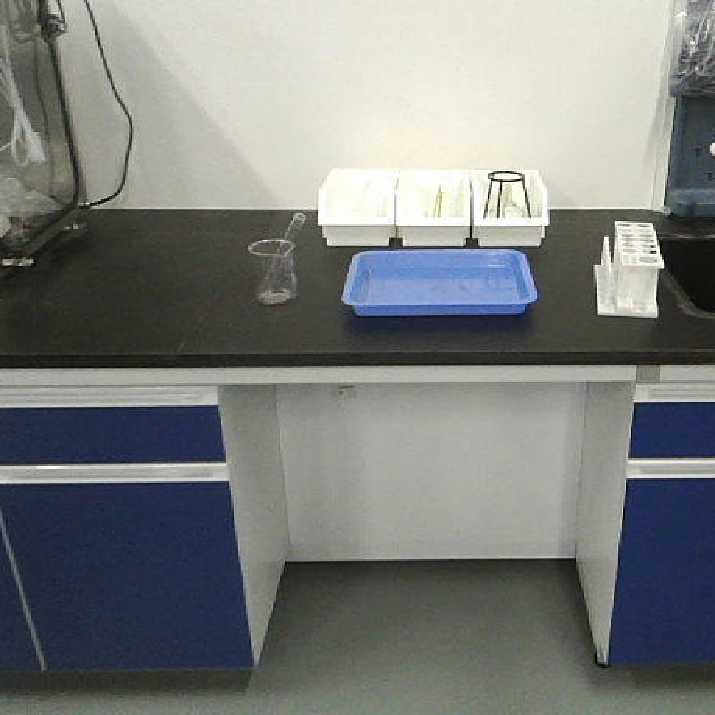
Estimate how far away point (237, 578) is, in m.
1.418
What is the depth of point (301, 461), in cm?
170.1
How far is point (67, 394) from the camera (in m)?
1.252
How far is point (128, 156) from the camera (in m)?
1.817
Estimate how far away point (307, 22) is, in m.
1.696
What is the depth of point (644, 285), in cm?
129.9
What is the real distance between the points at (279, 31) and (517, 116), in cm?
56.3
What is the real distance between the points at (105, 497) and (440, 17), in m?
1.181
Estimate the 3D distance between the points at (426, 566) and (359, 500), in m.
0.251
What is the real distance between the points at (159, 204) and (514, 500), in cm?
110.8
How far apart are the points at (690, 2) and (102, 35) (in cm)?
129.3
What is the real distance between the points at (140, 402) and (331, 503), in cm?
60.2
